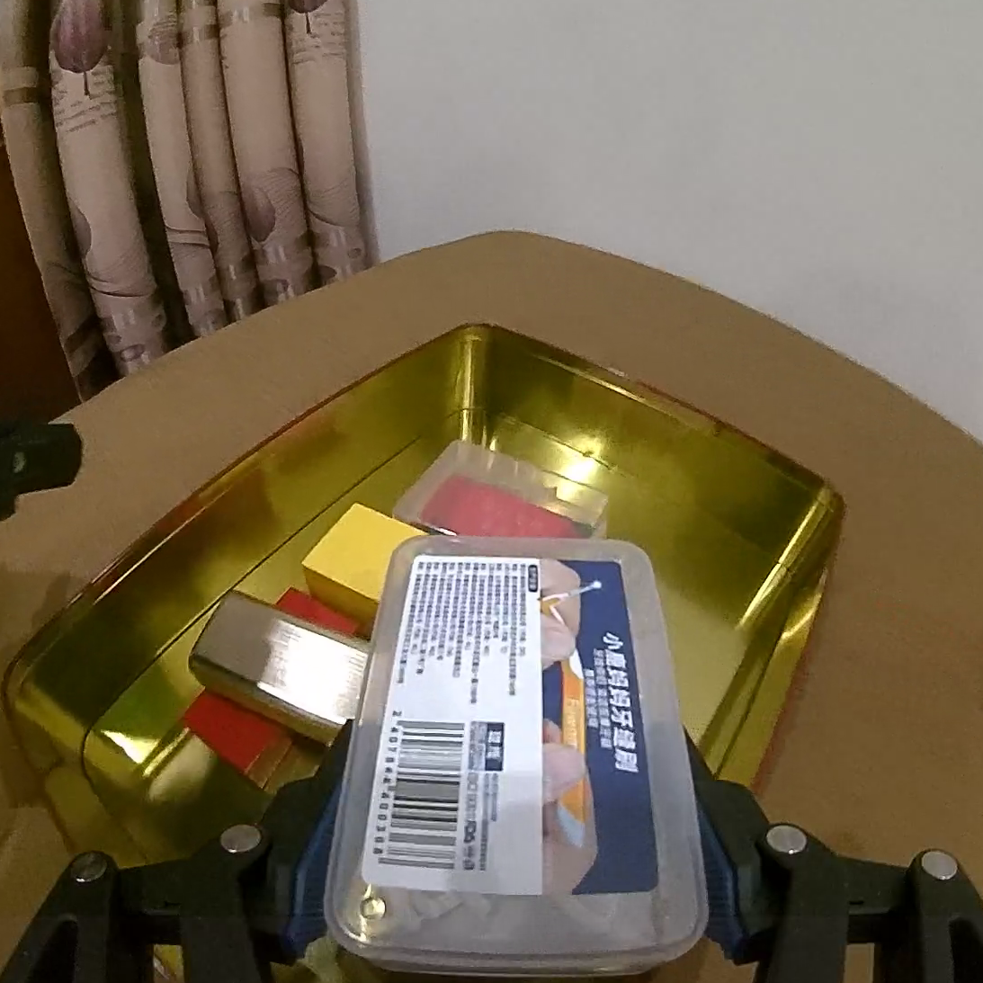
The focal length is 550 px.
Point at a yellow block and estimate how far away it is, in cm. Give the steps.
Position in the image: (356, 558)
Opposite edges: (330, 605), (383, 513)
Apparent size = √((383 − 330)² + (605 − 513)²) = 106 px
True size ≈ 3.6 cm
Depth = focal length × true size / apparent size = 550 × 3.6 / 106 = 18.7 cm
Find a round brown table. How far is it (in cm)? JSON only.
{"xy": [927, 500], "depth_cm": 25.6}
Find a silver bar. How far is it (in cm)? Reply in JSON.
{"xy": [280, 666], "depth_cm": 15.2}
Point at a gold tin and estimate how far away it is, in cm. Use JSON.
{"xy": [756, 473], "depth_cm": 20.1}
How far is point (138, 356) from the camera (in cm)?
55.5
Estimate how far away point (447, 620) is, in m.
0.109
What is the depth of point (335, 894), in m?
0.071
